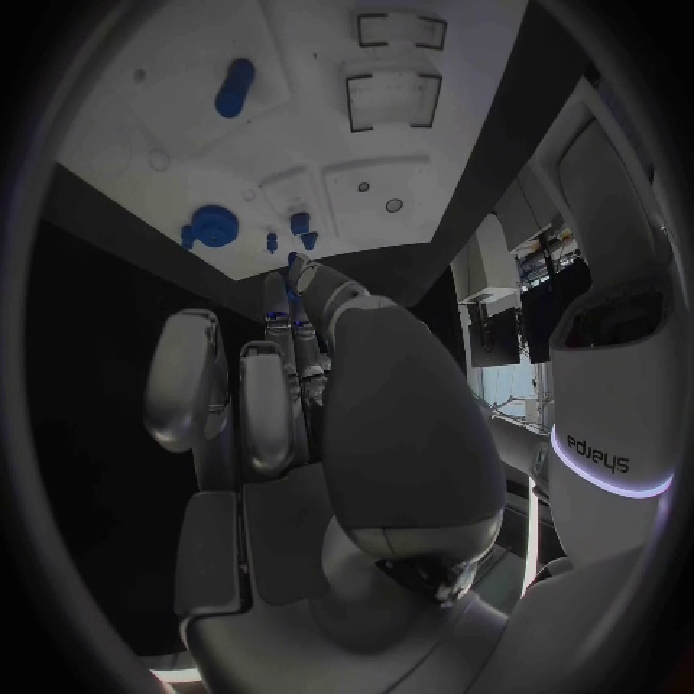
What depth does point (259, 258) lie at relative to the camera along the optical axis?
0.971 ft

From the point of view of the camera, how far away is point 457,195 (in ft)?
0.669

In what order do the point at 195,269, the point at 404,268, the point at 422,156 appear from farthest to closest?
the point at 404,268
the point at 195,269
the point at 422,156

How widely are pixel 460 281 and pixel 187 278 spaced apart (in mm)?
1679

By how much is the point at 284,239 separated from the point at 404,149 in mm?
187

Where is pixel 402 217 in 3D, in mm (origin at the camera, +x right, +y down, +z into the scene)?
(84, -144, 242)

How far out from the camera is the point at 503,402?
2554 mm

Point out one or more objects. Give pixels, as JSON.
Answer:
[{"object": "small blue peg", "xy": [292, 258]}]

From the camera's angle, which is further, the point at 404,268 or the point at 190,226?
the point at 404,268

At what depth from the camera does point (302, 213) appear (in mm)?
212

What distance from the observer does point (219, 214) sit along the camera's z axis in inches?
7.00

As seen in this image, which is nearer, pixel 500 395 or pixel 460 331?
pixel 460 331

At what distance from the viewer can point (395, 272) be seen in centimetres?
42.4

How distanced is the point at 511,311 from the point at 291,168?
1.679 meters

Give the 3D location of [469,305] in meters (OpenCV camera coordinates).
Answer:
(1.189, -0.305, 1.584)

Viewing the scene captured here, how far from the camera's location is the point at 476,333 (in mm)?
1544

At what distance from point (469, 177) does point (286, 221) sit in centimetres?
23.4

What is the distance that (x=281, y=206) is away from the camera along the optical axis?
0.197 m
